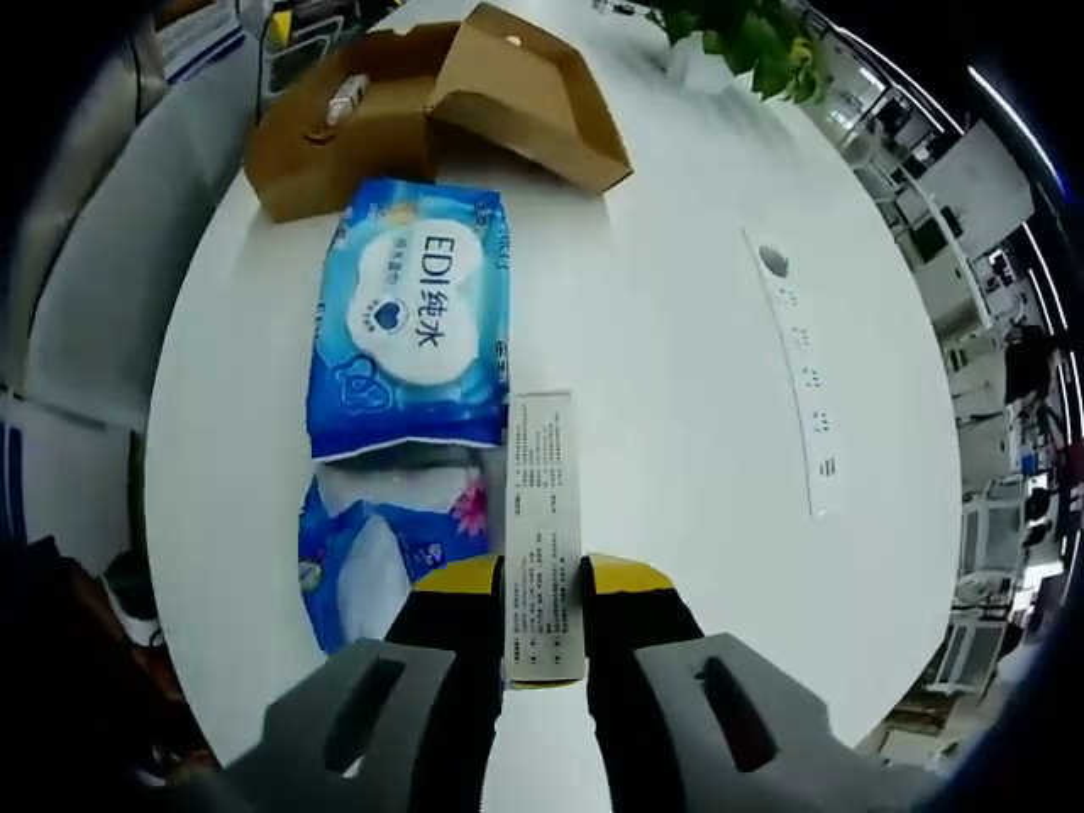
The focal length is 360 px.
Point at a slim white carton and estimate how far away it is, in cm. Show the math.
Location: (542, 525)
Endpoints: (505, 540), (580, 540)
Span in the image = 580 - 505 = 75 px
Physical span ≈ 2.6 cm
Distance = focal length * physical span / span in the image = 360 * 2.6 / 75 = 12.5 cm
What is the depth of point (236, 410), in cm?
18.3
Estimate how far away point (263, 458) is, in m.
0.180
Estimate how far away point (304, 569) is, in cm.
12.3
